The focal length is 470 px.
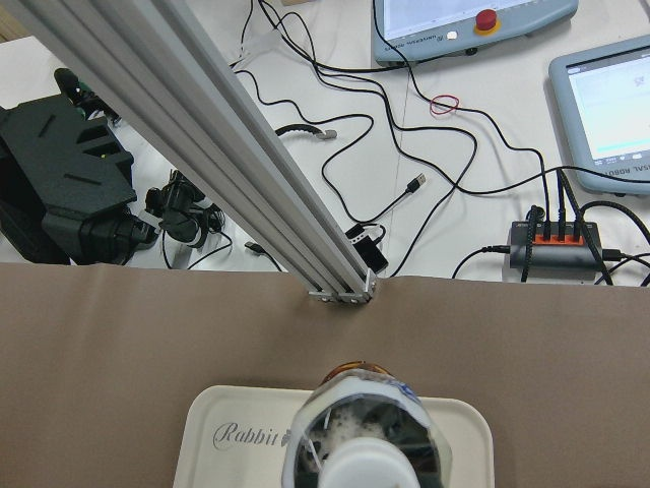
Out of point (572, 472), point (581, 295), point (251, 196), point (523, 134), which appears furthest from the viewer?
point (523, 134)

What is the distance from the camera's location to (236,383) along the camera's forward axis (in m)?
0.510

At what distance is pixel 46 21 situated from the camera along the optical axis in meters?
0.200

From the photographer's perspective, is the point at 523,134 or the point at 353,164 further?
the point at 353,164

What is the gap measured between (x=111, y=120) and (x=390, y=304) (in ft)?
2.489

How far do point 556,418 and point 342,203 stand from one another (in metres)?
0.395

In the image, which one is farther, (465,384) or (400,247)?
(400,247)

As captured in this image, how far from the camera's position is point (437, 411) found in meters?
0.430

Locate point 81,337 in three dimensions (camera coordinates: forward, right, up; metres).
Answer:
(0.610, -0.318, -0.123)

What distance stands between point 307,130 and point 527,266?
42.3cm

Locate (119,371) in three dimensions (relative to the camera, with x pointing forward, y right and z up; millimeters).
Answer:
(568, -251, -156)

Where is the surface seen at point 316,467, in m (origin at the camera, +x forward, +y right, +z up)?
(0.134, -0.003, -0.064)

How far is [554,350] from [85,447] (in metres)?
0.514

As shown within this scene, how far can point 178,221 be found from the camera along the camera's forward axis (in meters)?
0.650

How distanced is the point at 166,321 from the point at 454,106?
502mm

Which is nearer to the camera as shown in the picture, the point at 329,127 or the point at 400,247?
the point at 400,247

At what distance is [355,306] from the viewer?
50.0 centimetres

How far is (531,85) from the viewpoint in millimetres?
659

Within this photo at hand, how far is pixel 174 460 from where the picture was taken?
49.6 centimetres

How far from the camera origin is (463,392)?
1.411ft

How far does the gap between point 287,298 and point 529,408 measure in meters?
0.266

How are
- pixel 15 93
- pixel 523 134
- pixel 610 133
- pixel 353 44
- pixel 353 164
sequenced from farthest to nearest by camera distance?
pixel 15 93
pixel 353 44
pixel 353 164
pixel 523 134
pixel 610 133

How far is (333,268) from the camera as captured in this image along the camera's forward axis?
429mm
